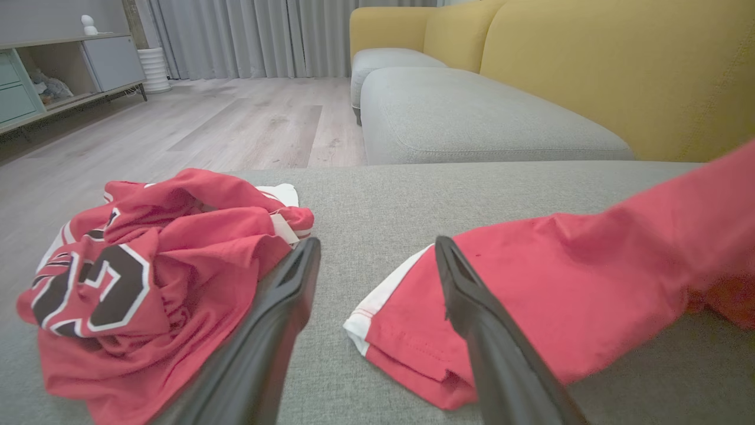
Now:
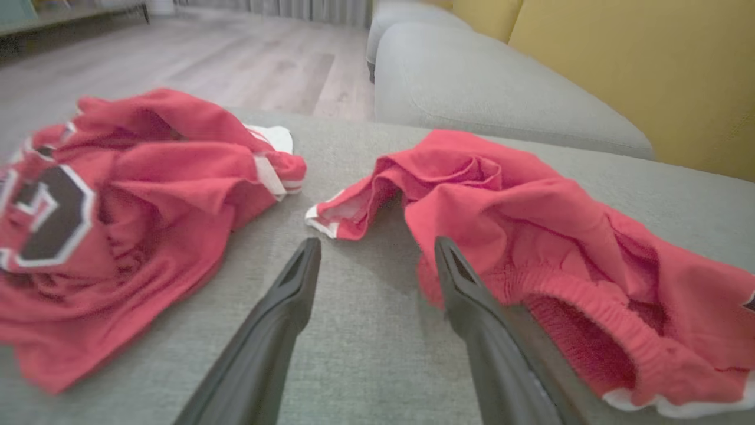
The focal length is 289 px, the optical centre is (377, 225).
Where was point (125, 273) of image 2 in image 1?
[175, 327]
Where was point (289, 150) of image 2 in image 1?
[295, 203]
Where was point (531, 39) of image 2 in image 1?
[499, 65]
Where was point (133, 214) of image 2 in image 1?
[178, 276]
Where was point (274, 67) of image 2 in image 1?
[267, 124]
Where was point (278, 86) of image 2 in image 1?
[273, 141]
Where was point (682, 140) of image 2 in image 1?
[655, 135]
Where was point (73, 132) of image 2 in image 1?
[118, 215]
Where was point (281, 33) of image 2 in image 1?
[270, 93]
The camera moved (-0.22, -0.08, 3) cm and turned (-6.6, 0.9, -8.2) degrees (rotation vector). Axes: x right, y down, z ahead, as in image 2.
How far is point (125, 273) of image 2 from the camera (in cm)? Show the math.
Same point in image 1: (175, 327)
Lens distortion: too large to triangulate
Depth ≈ 13.8 cm
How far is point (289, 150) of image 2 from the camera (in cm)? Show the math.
Same point in image 1: (295, 203)
Lens distortion: small
With the camera's turn undone = (295, 203) rotated by (6.6, -0.9, 8.2) degrees = (295, 157)
Disparity in y = 157 − 150 = 7 px, too small to triangulate
Depth ≈ 26.9 cm
